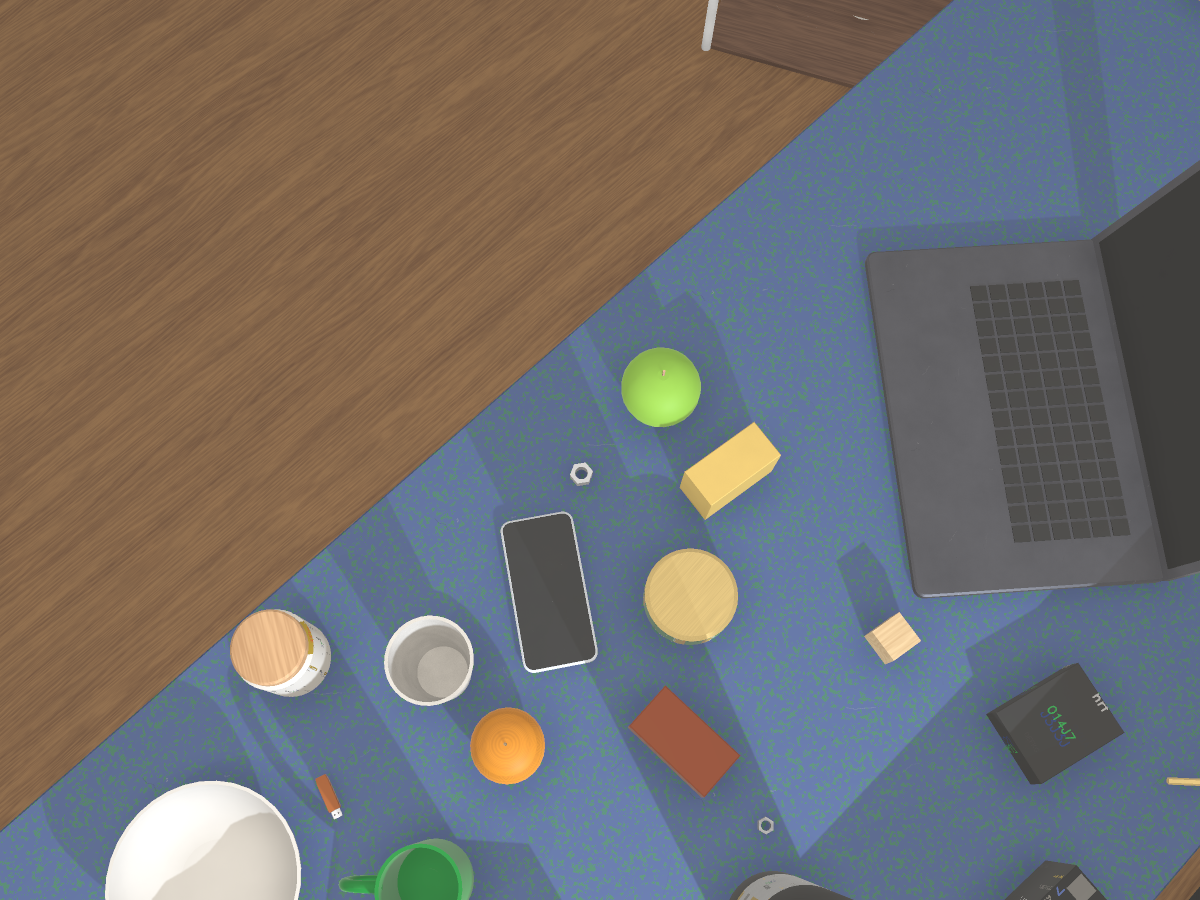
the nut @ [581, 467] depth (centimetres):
110.7
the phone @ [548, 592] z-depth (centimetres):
107.2
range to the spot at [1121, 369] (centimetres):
113.6
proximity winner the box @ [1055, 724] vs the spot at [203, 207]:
box @ [1055, 724]
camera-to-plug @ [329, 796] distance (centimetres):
101.9
